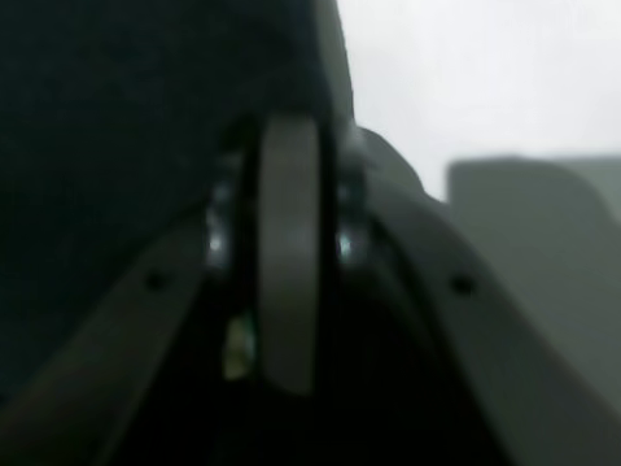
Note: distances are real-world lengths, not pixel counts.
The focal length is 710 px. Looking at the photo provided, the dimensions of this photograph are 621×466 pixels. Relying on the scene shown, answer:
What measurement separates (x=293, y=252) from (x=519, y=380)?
3.6 centimetres

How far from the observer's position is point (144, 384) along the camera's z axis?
2.76 inches

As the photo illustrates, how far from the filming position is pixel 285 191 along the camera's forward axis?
9.7 centimetres

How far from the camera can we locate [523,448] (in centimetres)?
6.1

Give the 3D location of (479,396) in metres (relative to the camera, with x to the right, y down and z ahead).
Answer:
(0.016, 0.015, 0.067)

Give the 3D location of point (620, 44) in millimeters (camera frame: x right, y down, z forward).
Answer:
(46, -28, 106)

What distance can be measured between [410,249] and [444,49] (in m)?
0.040

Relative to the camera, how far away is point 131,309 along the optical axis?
0.272 ft

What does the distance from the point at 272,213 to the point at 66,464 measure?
4.5 cm

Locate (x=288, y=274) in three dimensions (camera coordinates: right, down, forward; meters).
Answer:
(-0.003, 0.006, 0.095)

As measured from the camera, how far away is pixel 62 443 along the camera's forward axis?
0.062 meters

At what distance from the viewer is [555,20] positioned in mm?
108

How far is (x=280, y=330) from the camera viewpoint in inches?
3.78

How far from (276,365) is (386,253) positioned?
21 mm

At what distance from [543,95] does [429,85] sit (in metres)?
0.018

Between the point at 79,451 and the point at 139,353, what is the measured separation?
1.5 cm

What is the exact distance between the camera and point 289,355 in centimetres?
9.7

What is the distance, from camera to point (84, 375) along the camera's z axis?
72 mm
